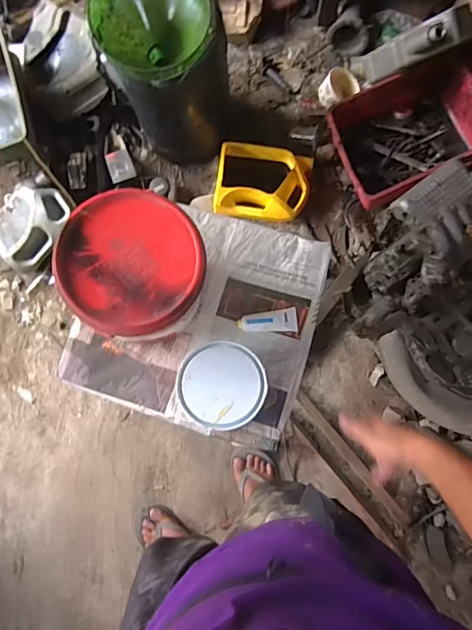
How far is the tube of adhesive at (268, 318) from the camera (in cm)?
71.7
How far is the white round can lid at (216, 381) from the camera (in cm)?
62.6
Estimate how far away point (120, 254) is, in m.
0.538
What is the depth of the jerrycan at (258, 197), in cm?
147.2
